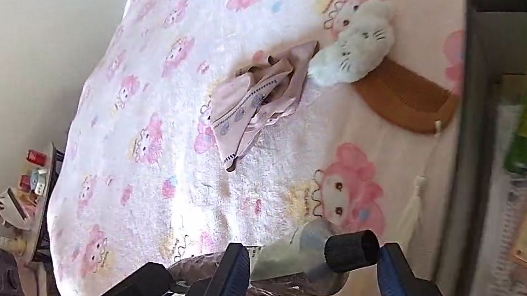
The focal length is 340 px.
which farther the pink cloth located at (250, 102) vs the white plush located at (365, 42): the pink cloth
